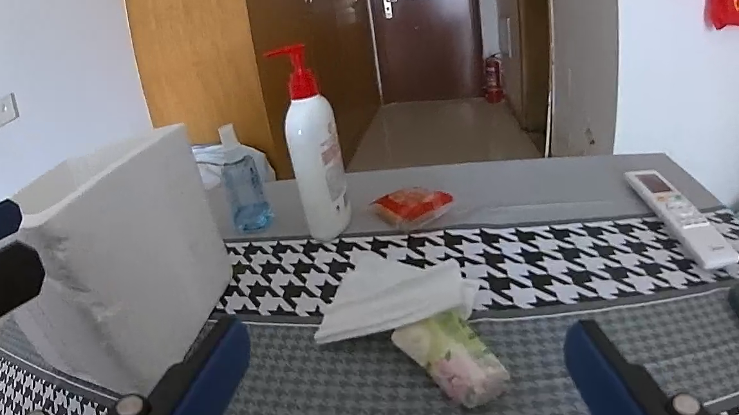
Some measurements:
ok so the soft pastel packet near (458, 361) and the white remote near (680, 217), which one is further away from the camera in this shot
white remote
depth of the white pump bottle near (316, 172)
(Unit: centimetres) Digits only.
37.2
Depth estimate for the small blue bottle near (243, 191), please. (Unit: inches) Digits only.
16.7
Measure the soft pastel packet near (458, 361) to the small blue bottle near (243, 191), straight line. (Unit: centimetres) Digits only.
31.8
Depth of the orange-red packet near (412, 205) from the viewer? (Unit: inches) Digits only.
16.0
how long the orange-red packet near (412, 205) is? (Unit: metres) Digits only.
0.084
